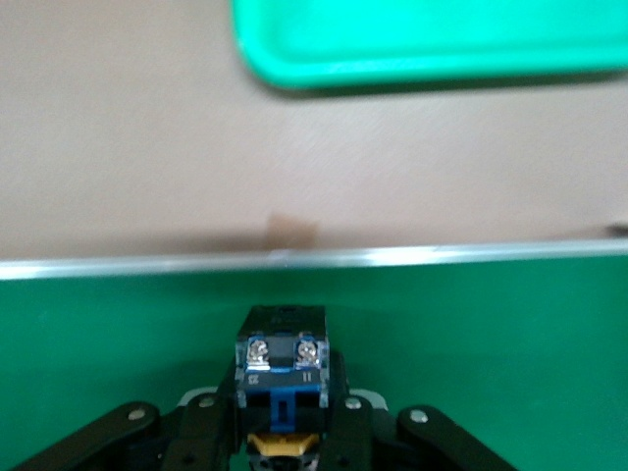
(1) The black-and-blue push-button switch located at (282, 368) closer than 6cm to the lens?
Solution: No
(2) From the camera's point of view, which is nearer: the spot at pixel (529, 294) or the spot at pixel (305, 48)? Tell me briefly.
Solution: The spot at pixel (529, 294), it seems.
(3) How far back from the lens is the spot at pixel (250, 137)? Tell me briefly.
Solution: Maybe 21.5cm.
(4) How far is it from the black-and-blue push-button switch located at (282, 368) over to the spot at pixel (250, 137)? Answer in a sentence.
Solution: It comes to 13.9cm.
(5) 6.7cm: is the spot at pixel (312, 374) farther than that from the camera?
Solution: Yes
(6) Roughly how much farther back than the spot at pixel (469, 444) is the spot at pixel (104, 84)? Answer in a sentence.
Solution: It's 11.2cm deeper.
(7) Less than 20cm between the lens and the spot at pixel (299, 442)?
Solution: Yes
